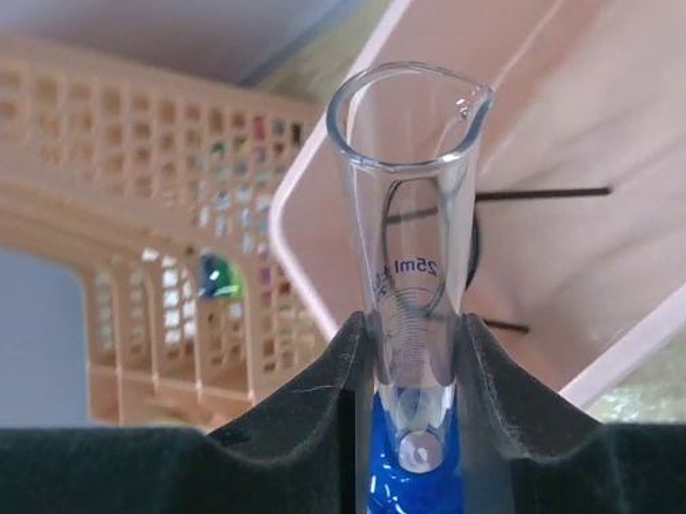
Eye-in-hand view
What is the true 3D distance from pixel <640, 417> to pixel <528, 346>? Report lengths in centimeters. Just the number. 8.9
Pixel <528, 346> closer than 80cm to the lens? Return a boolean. true
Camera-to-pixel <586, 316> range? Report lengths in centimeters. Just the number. 37.5
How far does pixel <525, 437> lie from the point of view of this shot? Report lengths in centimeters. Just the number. 7.1
